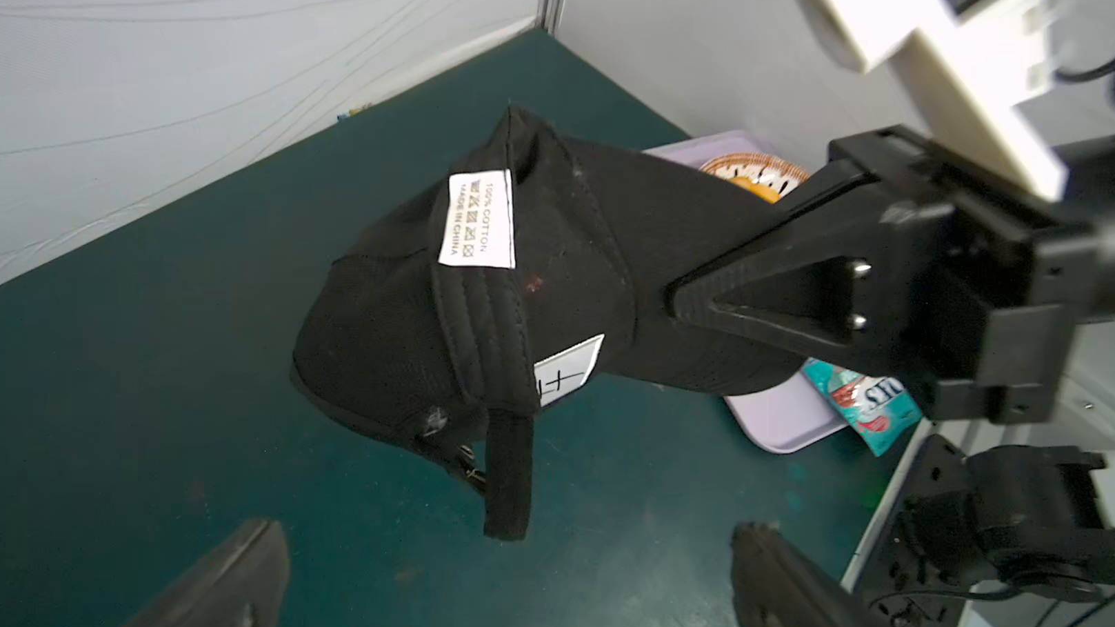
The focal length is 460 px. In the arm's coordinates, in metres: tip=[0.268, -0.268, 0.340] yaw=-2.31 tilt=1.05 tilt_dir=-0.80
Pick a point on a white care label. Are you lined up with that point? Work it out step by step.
White care label: at (476, 216)
Spot straight below the gripper: (467, 595)
Gap right in the picture ≈ -0.008 m
Gap up in the picture ≈ 0.086 m
Picture right, in the arm's axes = (cos(yaw), sin(yaw)) = (cos(-2.31), sin(-2.31)) = (-0.674, -0.739)
Picture up, in the arm's axes = (-sin(yaw), cos(yaw)) = (0.739, -0.674)
Move = gap right × picture right + gap up × picture up = -0.008 × (-0.674, -0.739) + 0.086 × (0.739, -0.674) = (0.069, -0.052) m
Target = tip + move = (0.268, -0.268) + (0.069, -0.052) = (0.337, -0.320) m
Length of the move = √(0.069² + (-0.052)²) = 0.086 m
Lined up (within 0.02 m)? 0.086 ≥ 0.02, so no
